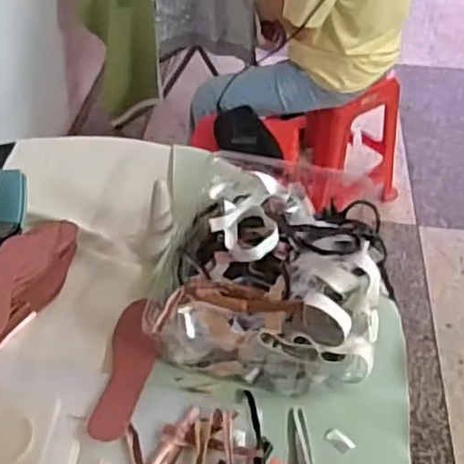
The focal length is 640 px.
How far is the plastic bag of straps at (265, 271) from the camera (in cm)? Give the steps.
Edges: (161, 257), (389, 295)
Physical span ~ 32.7 cm
Span in pixels = sqrt((389 - 161)**2 + (295 - 257)**2) = 231 px
Distance = focal length * physical span / span in pixels = 640 * 32.7 / 231 = 90.6 cm
